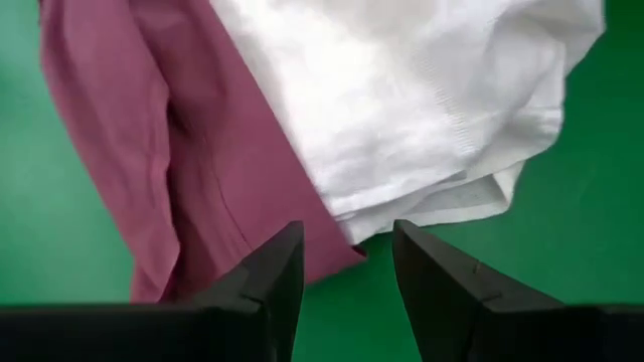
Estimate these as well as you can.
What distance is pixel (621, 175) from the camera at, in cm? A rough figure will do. 17 cm
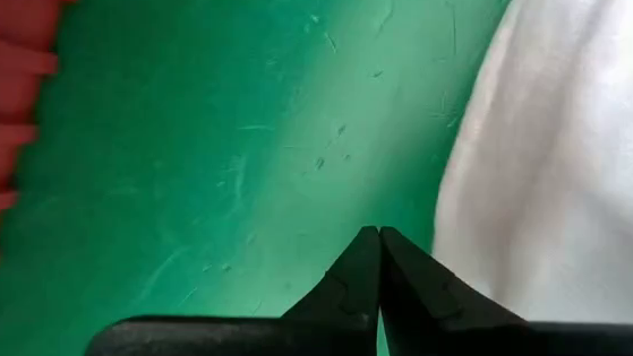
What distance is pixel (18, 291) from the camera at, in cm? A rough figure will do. 18 cm
